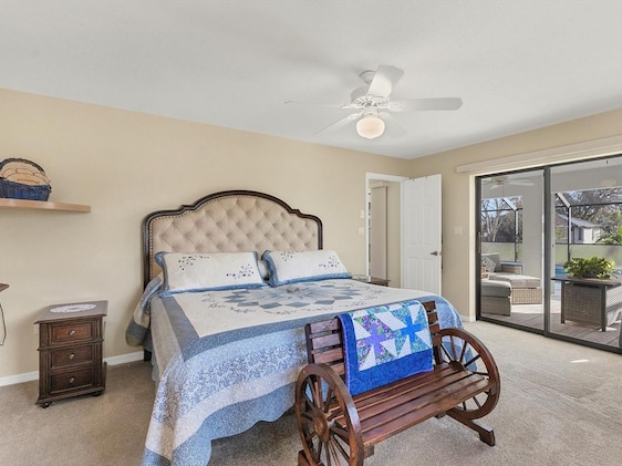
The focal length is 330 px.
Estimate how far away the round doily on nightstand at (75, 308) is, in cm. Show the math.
Edges: (49, 310), (96, 306)
True span ≈ 38.3 cm
Apparent span = √((96 − 49)² + (310 − 306)²) = 47 px
Depth = focal length × true span / apparent span = 330 × 38.3 / 47 = 268.9 cm
